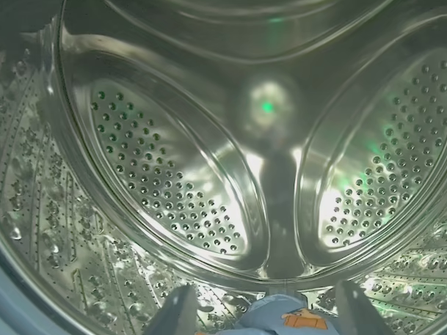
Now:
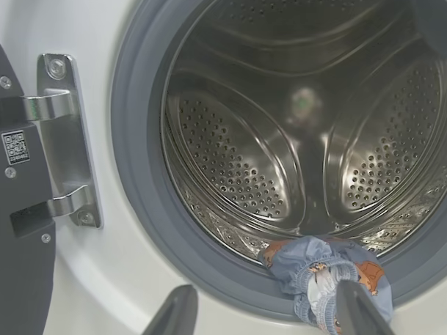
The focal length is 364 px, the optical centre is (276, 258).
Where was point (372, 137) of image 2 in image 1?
[362, 154]
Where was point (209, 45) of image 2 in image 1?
[129, 12]
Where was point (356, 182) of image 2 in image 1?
[338, 212]
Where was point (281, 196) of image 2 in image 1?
[238, 228]
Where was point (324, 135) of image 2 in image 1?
[295, 150]
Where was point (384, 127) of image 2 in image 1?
[378, 141]
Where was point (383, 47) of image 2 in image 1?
[383, 29]
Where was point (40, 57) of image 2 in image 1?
out of view
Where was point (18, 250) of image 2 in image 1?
out of view
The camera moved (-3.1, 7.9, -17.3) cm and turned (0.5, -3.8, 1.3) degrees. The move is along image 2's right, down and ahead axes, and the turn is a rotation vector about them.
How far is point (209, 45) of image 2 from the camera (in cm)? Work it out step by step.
In image 1: (129, 12)
Lens distortion: too large to triangulate
Estimated depth ≈ 55.4 cm
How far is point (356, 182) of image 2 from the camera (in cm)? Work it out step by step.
In image 1: (338, 212)
Lens distortion: small
With the camera's turn undone = (338, 212) rotated by (-0.5, 3.8, -1.3) degrees = (362, 213)
Shift in y = 213 - 182 = 31 px
Pixels from centre = 213 - 258 = -45 px
Depth = (focal length × move down - pixels from centre × move ahead) / shift = (364 × 7.9 - (-45) × (-17.3)) / 31 = (2875.6 - 778.5) / 31 = 2097.1 / 31 = 67.6 cm
